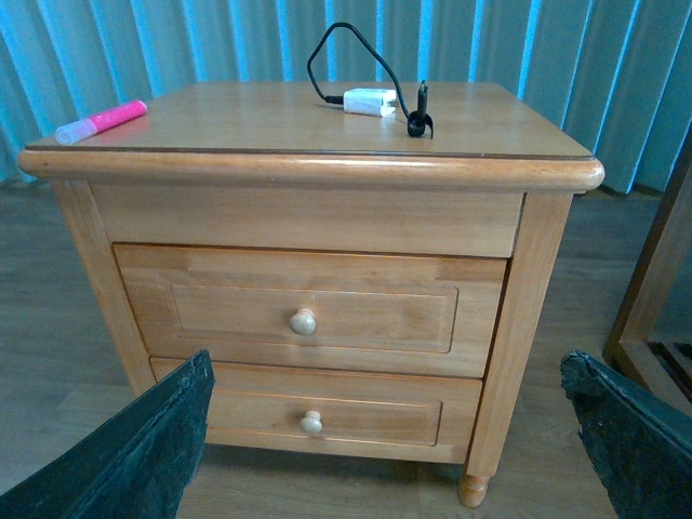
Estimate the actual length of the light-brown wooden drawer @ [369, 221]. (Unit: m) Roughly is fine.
Approximately 0.37 meters.
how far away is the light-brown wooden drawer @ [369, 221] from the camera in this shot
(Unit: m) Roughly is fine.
That's 0.37 meters.
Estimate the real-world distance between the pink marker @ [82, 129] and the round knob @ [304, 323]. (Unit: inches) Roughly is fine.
11 inches
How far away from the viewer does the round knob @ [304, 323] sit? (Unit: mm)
Approximately 418 millimeters.
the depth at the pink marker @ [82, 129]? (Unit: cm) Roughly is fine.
Maybe 38 centimeters.
